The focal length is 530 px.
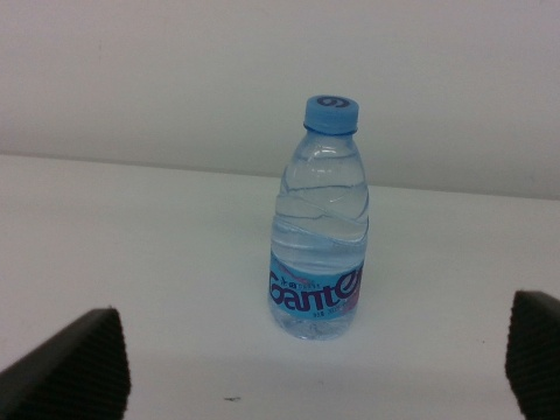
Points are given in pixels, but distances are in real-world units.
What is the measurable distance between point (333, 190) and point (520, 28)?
0.363 m

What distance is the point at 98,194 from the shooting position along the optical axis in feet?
1.790

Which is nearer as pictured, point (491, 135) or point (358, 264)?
point (358, 264)

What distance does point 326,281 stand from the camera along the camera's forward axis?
34.1 centimetres

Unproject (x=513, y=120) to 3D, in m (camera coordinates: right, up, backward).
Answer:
(0.268, 0.102, -0.602)

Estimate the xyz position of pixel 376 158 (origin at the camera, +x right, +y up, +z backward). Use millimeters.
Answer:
(116, 62, -632)

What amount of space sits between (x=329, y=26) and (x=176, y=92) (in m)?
0.186

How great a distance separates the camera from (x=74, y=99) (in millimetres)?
613

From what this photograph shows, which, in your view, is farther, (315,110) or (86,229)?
(86,229)

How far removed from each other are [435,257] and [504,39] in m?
0.251

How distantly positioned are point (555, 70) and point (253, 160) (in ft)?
1.152

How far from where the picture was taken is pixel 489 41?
21.99 inches

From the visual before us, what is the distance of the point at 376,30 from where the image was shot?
55.8cm

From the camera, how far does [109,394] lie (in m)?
0.115

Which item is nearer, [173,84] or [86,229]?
[86,229]

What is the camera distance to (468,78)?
57.9 centimetres

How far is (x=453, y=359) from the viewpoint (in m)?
0.376

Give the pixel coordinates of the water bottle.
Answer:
[320, 222]
